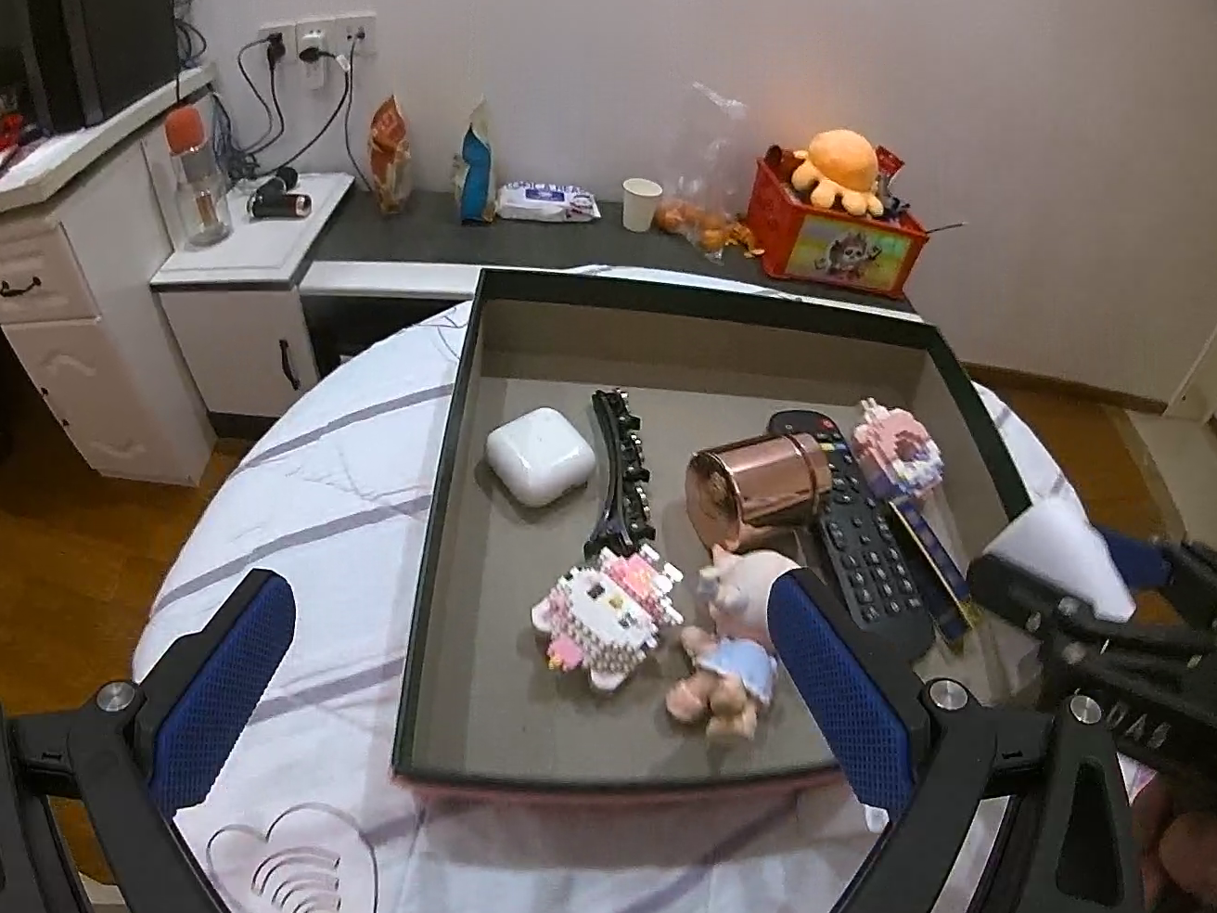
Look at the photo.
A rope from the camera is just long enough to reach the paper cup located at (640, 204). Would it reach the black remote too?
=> yes
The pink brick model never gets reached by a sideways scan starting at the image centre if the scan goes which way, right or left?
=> left
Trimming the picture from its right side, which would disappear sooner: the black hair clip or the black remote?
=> the black remote
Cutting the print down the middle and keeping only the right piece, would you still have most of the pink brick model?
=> yes
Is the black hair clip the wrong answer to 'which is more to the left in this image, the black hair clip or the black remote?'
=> no
